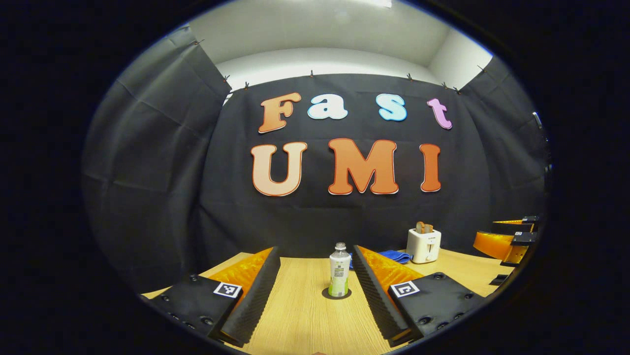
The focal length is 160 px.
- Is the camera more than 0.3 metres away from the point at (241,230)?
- yes
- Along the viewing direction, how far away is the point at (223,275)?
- Around 0.081 metres.
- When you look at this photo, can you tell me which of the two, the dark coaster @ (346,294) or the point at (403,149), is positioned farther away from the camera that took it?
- It's the point at (403,149).
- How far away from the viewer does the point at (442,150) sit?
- The point at (442,150) sits about 0.730 metres away.
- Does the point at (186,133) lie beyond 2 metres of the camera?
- no
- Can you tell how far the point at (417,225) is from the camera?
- The camera is 0.659 metres from the point at (417,225).
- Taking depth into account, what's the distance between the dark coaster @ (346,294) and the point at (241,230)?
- Roughly 0.648 metres in a straight line.
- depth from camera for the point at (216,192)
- Approximately 0.792 metres.
